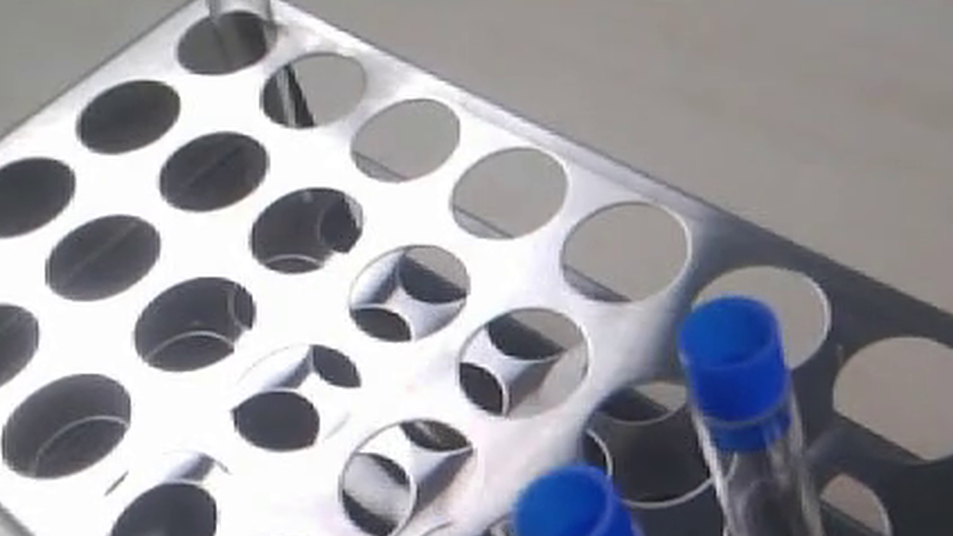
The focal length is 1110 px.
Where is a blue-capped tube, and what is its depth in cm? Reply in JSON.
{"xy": [728, 345], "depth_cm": 12.5}
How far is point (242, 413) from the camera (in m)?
0.179
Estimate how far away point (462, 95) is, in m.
0.208
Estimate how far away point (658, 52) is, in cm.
34.9
